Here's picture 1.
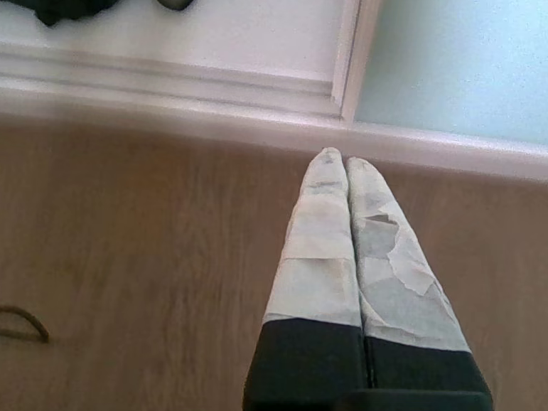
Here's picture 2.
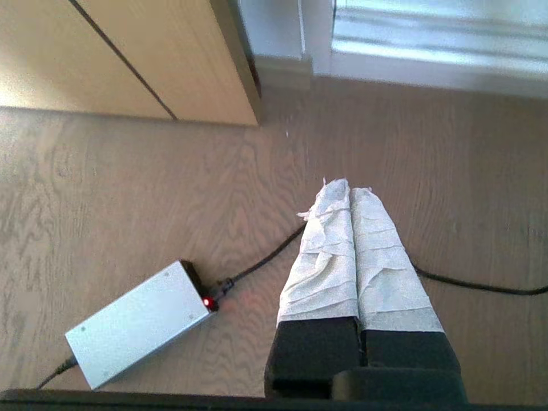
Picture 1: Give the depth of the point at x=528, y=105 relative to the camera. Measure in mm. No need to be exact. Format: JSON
{"result_mm": 643}
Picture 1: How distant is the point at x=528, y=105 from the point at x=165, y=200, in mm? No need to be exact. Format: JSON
{"result_mm": 601}
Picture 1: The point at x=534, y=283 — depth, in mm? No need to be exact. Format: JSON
{"result_mm": 742}
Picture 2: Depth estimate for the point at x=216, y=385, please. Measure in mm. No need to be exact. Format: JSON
{"result_mm": 634}
